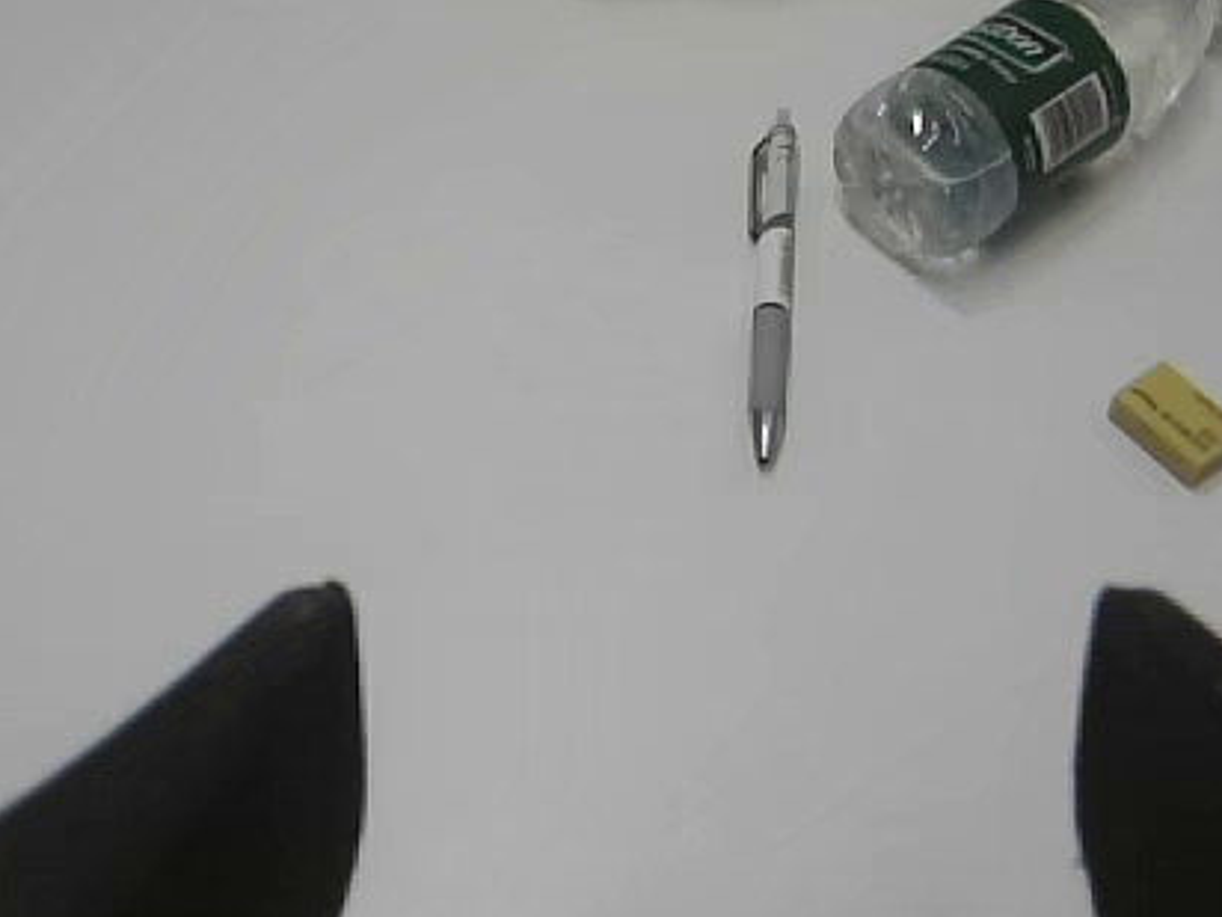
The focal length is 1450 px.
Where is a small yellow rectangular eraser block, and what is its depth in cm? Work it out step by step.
Position in the image: (1173, 419)
Edge pixels: (1150, 455), (1203, 394)
Size in the image = √((1203 − 1150)² + (455 − 394)²) = 81 px
Actual size ≈ 2.3 cm
Distance from the camera = focal length × actual size ÷ size in the image = 1450 × 2.3 ÷ 81 = 41.2 cm
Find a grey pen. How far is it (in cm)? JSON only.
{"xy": [778, 158], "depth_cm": 49.3}
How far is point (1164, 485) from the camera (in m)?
0.42
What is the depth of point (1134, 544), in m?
0.40
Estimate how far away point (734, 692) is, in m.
0.38
